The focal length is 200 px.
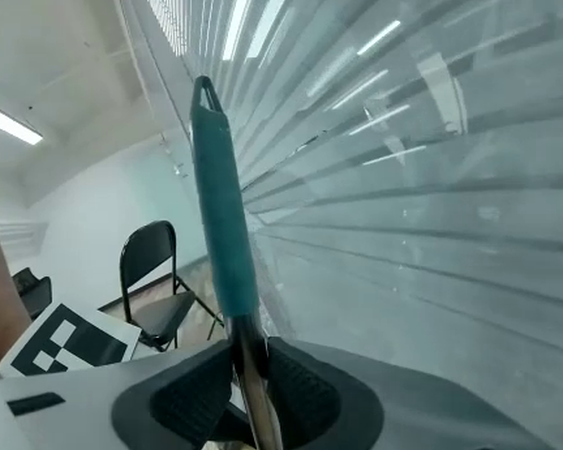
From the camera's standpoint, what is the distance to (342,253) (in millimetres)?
177

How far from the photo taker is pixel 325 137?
13.9cm

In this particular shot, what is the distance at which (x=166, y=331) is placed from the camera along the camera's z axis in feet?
2.161

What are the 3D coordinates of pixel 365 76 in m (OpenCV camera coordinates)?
(0.046, -0.078, 0.090)

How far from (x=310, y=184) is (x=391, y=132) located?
0.091 m

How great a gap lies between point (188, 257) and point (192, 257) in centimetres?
6.9

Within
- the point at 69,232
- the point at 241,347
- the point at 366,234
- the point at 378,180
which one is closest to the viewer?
the point at 241,347

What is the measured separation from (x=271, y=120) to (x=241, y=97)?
6.8 cm

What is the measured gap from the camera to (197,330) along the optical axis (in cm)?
148.7

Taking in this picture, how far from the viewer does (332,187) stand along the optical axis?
0.155 metres

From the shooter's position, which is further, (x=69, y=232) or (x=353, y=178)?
(x=69, y=232)

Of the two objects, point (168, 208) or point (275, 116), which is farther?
point (168, 208)

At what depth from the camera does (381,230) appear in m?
0.128

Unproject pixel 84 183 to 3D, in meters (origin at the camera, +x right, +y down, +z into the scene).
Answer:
(-3.325, -0.804, 2.373)

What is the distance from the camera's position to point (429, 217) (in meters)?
0.093

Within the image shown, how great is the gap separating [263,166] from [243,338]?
0.675 feet

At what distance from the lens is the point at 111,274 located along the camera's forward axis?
100.13 inches

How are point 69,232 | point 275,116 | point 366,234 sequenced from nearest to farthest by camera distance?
point 366,234
point 275,116
point 69,232

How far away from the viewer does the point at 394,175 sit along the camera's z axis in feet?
0.342

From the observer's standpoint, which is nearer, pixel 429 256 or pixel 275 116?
pixel 429 256

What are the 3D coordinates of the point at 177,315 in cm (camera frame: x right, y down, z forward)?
(-47.4, 41.7, 77.6)

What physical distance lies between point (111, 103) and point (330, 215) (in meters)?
4.453

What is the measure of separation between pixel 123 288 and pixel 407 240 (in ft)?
2.570
